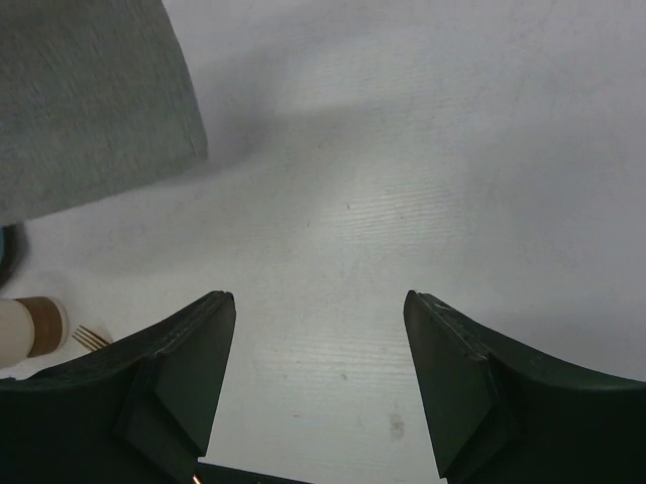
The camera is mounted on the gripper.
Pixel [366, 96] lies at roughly 323 millimeters from the camera.
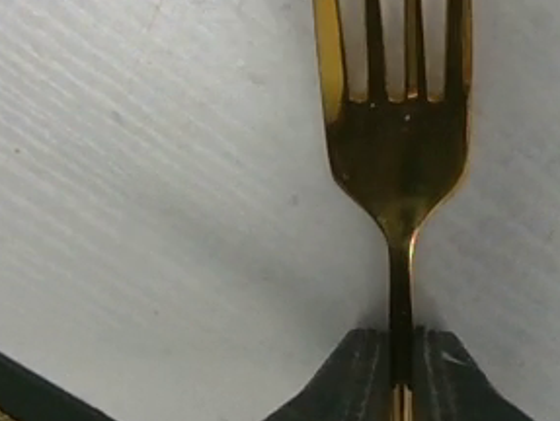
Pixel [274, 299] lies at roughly 150 millimeters from the camera.
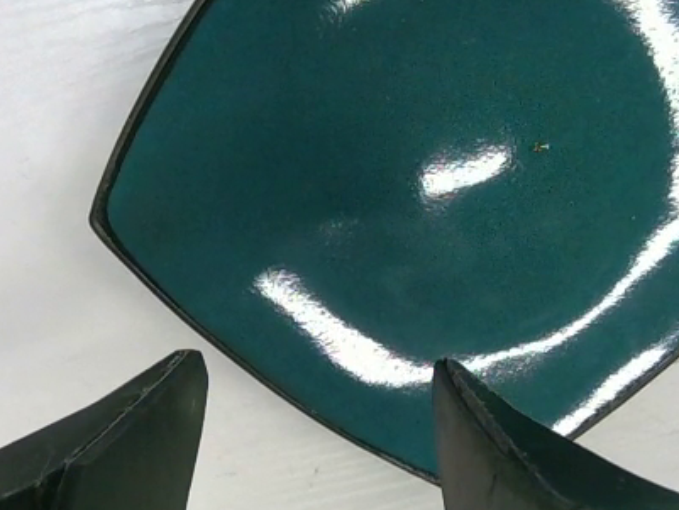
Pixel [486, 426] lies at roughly 99 millimeters from the camera.
